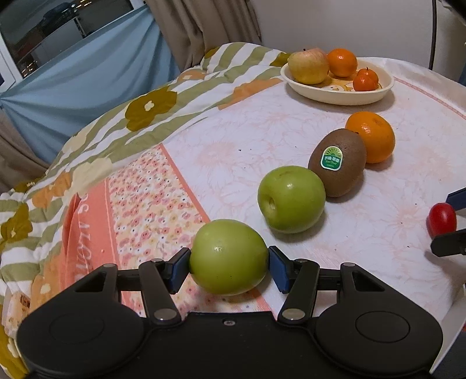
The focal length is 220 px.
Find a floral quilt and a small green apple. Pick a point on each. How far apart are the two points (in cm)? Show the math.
Floral quilt: pixel (145, 110), depth ≈ 82.9 cm
Small green apple: pixel (229, 256), depth ≈ 12.3 cm
Difference in the image plane ≈ 55.9 cm
Depth difference = 82.9 - 12.3 = 70.6 cm
Straight-line distance = sqrt(difference in the image plane^2 + depth difference^2) = sqrt(55.9^2 + 70.6^2) = 90.1 cm
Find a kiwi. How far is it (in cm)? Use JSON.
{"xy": [337, 162], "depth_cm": 16.1}
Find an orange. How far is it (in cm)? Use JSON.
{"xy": [371, 136], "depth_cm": 16.7}
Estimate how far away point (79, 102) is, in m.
1.045
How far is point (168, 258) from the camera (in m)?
0.195
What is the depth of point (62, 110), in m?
1.000
